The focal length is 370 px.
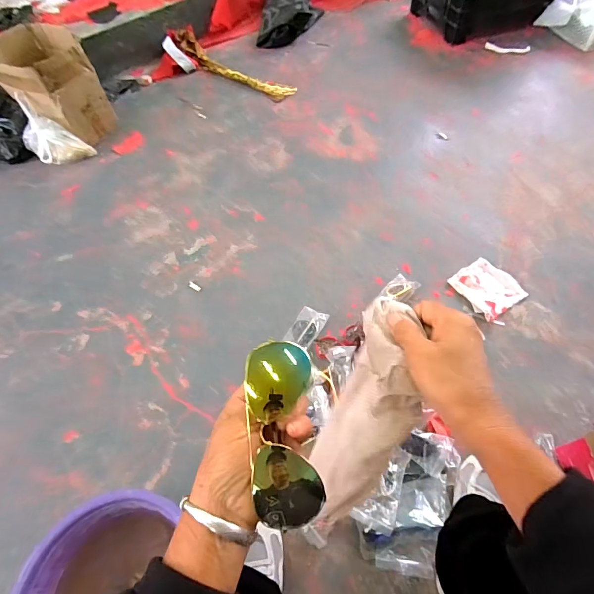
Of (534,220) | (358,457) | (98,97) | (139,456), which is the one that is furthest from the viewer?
(98,97)

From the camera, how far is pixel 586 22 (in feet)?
4.689

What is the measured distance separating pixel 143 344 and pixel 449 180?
98.6cm

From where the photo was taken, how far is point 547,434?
2.398 feet

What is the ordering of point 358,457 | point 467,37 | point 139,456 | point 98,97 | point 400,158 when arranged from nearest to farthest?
point 358,457, point 139,456, point 400,158, point 98,97, point 467,37

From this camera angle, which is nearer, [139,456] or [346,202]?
[139,456]

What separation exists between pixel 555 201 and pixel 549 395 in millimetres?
593

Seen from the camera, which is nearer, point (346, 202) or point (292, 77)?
point (346, 202)

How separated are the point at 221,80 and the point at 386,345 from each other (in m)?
1.666

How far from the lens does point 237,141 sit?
1358 millimetres

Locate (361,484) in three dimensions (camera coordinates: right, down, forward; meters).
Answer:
(0.066, 0.195, 0.381)

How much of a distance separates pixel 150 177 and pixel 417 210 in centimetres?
87.6

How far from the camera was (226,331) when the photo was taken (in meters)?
0.925

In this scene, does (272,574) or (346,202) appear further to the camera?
(346,202)

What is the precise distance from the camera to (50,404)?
820mm

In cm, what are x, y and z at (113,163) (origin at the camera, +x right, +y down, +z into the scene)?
(-66.2, -48.2, 132.4)

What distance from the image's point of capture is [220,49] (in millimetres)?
1753

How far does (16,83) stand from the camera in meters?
1.298

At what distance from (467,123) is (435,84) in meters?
0.238

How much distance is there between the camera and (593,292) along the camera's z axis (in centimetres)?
91.3

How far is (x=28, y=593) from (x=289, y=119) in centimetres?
144.4

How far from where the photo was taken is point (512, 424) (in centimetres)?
25.3

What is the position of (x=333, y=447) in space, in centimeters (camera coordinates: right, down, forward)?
(4.0, 16.5, 40.3)
